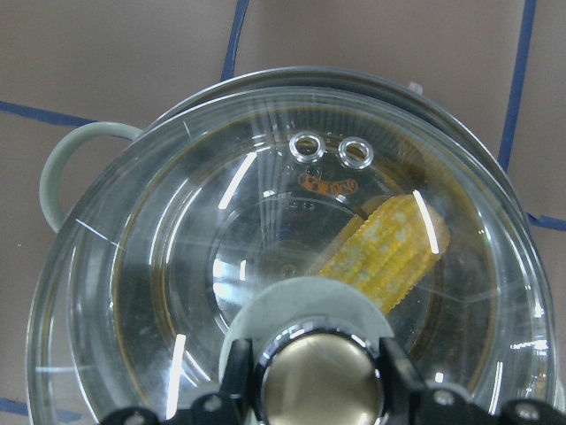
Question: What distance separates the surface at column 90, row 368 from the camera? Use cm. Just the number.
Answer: 20.7

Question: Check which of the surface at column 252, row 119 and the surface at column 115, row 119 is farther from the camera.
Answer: surface at column 115, row 119

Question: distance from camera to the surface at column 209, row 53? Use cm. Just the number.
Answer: 34.2

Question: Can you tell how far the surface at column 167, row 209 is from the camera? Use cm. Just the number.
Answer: 24.3

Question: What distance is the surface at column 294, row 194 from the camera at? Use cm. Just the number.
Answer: 26.2

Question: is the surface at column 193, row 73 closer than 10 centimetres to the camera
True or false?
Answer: false

